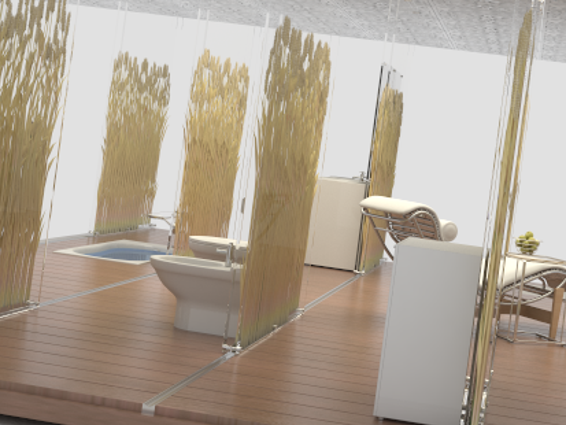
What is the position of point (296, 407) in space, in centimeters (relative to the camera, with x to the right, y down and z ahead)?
(6, 81, 510)

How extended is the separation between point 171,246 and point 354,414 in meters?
4.57

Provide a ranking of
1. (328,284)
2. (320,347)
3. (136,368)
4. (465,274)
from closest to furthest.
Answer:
(465,274) < (136,368) < (320,347) < (328,284)

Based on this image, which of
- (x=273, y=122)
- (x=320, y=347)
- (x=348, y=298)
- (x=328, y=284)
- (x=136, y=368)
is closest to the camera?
(x=136, y=368)

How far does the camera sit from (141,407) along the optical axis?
15.9ft

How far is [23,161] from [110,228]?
5.33 m

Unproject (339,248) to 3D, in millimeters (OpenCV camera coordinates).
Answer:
(511, 326, 11014)

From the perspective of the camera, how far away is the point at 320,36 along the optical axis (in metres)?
7.08

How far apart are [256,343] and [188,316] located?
427 millimetres

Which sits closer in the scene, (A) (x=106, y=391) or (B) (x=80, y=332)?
(A) (x=106, y=391)

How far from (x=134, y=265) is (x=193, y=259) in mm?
2549

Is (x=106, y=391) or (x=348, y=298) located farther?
(x=348, y=298)

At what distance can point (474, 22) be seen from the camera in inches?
562

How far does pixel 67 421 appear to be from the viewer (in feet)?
15.9

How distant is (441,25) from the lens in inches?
592

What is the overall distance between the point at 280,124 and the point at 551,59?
1199 cm

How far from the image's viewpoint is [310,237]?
7.73 meters

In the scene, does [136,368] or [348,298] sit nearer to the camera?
[136,368]

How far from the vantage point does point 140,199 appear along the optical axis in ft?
40.7

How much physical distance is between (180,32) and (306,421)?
8568mm

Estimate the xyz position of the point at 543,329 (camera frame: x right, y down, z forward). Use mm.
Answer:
(1858, 836, 8630)

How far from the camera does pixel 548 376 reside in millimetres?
6650

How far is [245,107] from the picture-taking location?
10.9 metres
